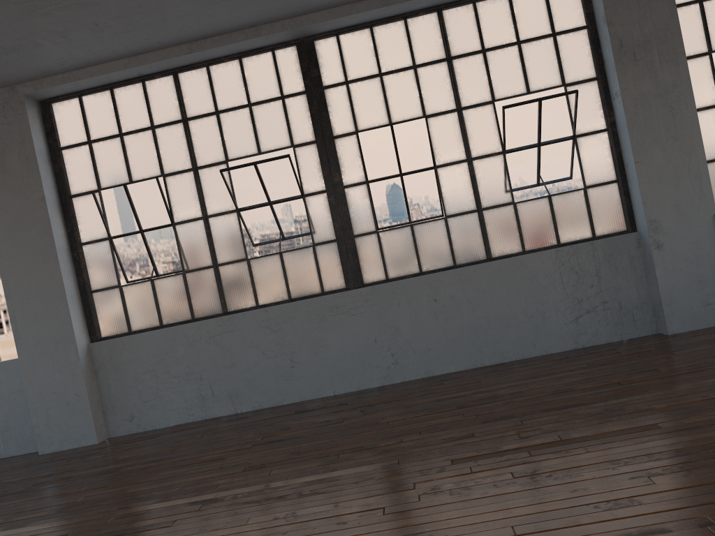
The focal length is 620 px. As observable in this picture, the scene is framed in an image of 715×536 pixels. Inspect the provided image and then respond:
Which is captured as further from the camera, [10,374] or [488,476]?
[10,374]

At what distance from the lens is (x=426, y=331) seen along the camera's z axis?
545 centimetres

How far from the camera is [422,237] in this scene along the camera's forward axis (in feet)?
18.0

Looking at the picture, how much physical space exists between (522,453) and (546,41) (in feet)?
12.6

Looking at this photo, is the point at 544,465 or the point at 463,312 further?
the point at 463,312

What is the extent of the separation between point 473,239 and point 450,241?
0.69 feet

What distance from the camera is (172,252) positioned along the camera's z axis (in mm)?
5766

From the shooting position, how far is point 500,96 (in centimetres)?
541

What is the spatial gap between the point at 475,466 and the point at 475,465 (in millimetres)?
11

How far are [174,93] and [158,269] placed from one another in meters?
1.62

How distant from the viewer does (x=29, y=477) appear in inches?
185

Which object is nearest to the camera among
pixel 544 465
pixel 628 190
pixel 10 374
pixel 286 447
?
pixel 544 465

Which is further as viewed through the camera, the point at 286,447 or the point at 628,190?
the point at 628,190

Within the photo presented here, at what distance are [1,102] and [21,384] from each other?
2.55 meters

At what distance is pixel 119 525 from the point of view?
3186mm

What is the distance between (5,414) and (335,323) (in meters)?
3.21

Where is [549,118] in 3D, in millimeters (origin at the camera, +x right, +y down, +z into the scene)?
(1620, -1401, 5214)

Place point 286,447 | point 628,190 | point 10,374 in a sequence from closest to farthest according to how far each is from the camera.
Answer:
point 286,447
point 628,190
point 10,374

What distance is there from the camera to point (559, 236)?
17.7 feet

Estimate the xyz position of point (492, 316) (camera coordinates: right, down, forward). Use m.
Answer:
(1.18, 0.27, 5.40)

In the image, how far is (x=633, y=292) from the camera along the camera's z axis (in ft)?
17.4

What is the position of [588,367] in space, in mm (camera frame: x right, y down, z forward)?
(1699, 604, 4542)

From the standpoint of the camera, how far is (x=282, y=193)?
5.52 meters
